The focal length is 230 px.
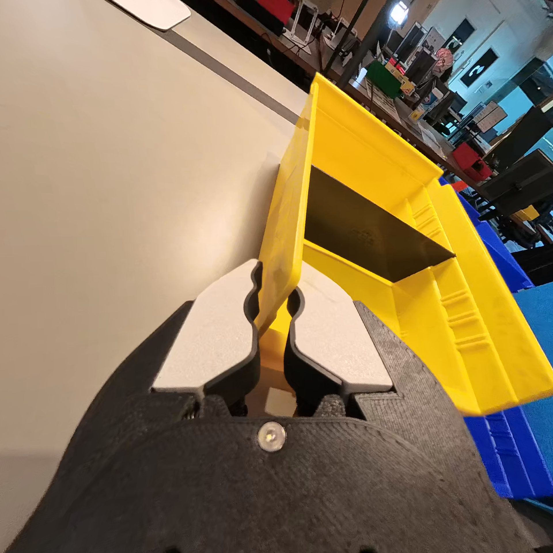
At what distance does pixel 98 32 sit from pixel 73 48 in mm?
59

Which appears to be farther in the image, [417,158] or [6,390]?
[417,158]

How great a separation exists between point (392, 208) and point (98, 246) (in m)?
0.368

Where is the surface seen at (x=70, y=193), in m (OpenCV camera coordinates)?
(-0.148, -0.060, 0.167)

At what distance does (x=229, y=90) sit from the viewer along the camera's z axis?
1.169 feet

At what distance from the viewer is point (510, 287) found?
46.7cm

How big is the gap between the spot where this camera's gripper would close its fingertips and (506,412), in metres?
0.493

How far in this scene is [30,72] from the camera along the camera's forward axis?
199 mm

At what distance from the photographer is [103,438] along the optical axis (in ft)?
0.174

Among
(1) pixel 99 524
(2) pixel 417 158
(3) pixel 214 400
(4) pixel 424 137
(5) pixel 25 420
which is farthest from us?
(4) pixel 424 137

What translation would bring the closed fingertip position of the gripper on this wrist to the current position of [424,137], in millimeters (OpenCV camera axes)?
(1082, -1003, 1547)

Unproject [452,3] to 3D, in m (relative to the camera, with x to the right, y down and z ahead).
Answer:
(3.548, -5.528, 4.690)

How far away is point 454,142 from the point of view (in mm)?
3884

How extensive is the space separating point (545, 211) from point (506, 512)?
12.412ft

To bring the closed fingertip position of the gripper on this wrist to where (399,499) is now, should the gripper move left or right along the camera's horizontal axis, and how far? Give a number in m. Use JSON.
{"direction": "right", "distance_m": 0.023}

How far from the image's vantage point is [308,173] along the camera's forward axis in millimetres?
141

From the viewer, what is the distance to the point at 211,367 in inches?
2.70

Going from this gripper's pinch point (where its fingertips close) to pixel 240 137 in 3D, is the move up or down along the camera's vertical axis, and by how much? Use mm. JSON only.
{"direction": "up", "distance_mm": 177}

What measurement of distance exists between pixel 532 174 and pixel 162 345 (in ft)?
6.400

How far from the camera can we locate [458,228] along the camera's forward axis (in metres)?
0.261

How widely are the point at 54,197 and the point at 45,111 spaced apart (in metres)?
0.089

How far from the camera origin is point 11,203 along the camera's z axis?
147mm

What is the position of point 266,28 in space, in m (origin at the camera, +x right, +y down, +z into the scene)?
(-0.051, -1.282, 1.202)

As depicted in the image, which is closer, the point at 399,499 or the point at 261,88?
the point at 399,499

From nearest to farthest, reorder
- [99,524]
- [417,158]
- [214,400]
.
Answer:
[99,524] → [214,400] → [417,158]

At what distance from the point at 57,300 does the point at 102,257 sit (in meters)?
0.036

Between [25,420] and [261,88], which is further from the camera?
[261,88]
